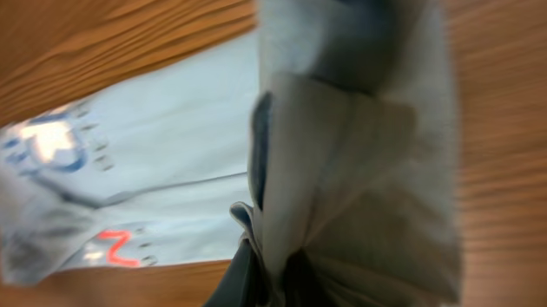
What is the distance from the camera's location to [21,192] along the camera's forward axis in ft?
1.039

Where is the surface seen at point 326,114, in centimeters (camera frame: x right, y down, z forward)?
(3.5, -2.5, 18.6)

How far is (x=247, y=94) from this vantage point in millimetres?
200

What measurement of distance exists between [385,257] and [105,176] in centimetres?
25.9

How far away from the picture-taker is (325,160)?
0.623ft

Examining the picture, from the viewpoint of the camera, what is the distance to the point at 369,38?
166 millimetres

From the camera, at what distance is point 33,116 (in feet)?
0.968

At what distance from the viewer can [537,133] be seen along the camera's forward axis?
15.1cm

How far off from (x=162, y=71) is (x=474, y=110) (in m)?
0.213

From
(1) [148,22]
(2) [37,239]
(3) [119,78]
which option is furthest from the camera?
(2) [37,239]

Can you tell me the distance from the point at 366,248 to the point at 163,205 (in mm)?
182

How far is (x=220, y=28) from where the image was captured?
193 mm

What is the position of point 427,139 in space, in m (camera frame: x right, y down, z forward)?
(0.094, -0.009, 0.171)

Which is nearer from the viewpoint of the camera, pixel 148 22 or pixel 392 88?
pixel 392 88

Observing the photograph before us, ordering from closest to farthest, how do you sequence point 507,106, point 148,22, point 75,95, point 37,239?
point 507,106 → point 148,22 → point 75,95 → point 37,239

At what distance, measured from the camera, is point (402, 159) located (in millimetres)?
179

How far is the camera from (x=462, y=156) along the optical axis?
167 mm

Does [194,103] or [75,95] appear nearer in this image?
[194,103]

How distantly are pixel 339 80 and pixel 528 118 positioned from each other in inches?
4.01

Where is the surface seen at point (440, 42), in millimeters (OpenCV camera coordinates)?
(91, -61, 152)

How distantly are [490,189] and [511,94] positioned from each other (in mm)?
55

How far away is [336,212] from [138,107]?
18.4 centimetres

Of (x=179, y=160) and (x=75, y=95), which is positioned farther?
(x=75, y=95)
